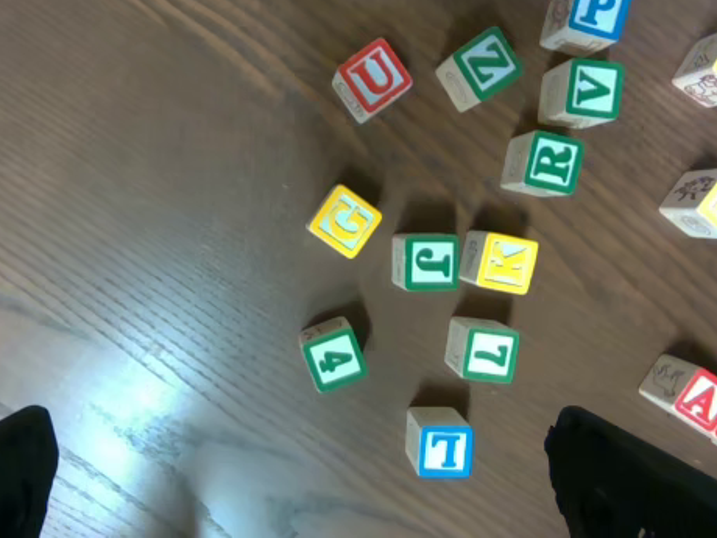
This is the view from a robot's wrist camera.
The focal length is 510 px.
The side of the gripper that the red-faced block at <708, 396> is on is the right.
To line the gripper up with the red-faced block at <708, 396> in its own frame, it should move 23.7 centimetres right and 12.6 centimetres down.
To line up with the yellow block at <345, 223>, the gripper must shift right.
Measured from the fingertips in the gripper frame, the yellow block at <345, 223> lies 2.5 centimetres right, 3.1 centimetres down and 18.2 centimetres forward.
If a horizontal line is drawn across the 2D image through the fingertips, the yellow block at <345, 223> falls above it.
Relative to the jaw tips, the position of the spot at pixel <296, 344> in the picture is higher.
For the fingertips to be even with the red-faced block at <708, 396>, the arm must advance 15.4 centimetres.
